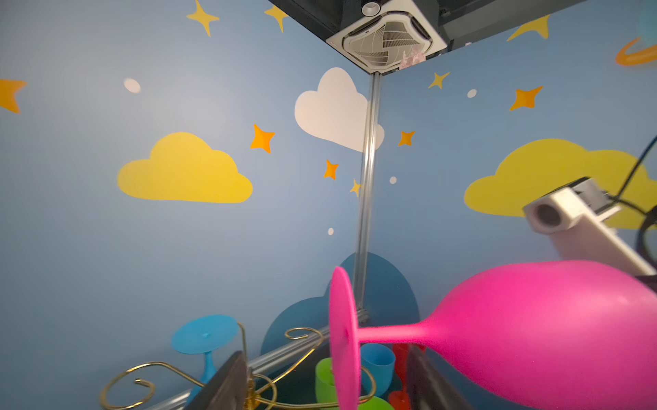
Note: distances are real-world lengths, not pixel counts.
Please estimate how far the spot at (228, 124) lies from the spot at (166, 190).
About 18.4 centimetres
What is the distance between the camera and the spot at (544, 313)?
About 11.8 centimetres
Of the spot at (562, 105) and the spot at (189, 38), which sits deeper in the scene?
The spot at (562, 105)
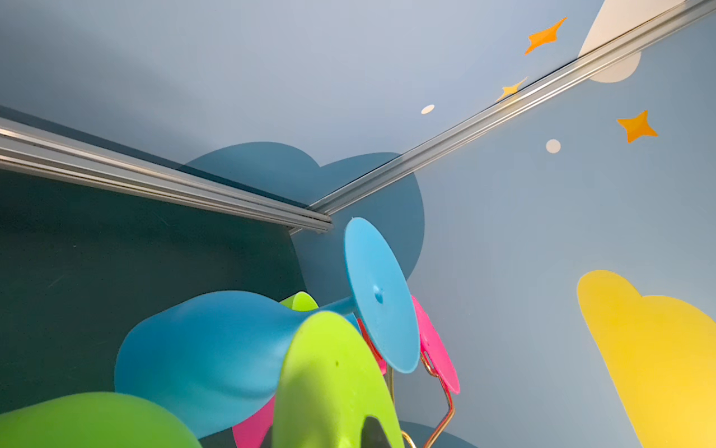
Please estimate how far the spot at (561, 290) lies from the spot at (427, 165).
About 34.4 centimetres
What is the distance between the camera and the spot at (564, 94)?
About 77.3 centimetres
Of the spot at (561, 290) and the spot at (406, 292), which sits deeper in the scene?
The spot at (561, 290)
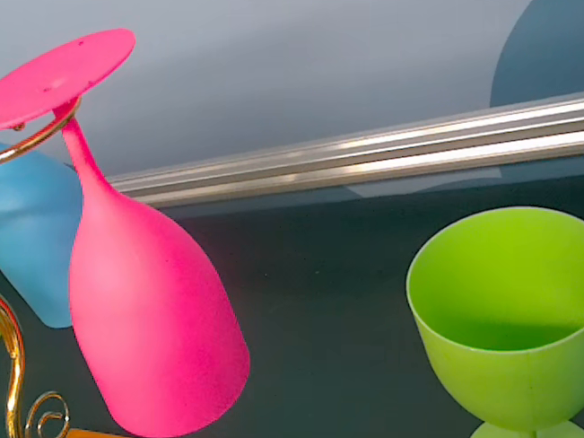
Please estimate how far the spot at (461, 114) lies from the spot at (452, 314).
About 25.1 centimetres
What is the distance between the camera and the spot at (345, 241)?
About 61.4 centimetres
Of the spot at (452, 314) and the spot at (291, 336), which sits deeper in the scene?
The spot at (291, 336)
